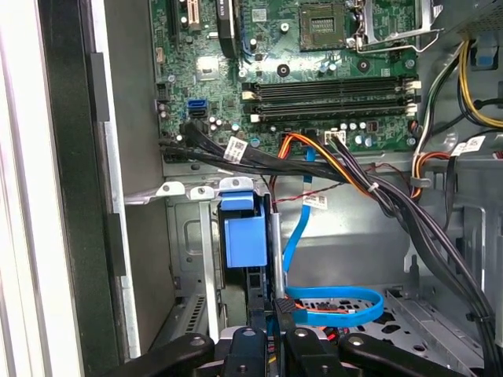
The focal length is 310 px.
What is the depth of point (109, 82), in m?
0.15
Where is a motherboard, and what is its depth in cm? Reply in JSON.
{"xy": [264, 70], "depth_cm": 29.2}
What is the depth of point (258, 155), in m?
0.23
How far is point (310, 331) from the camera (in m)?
0.11
